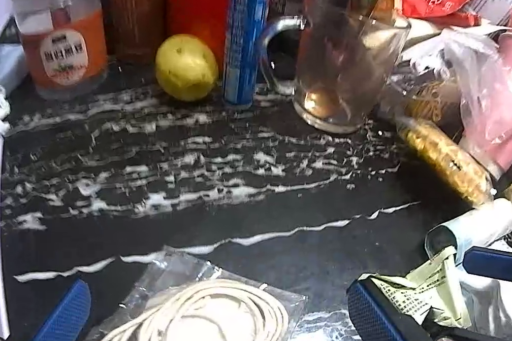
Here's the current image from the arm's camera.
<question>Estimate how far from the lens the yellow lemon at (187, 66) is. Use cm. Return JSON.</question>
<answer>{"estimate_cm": 23.1}</answer>
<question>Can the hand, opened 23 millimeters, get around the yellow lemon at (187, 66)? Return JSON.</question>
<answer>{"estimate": false}</answer>
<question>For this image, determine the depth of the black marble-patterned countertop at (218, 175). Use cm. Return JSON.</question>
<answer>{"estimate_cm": 21.7}</answer>
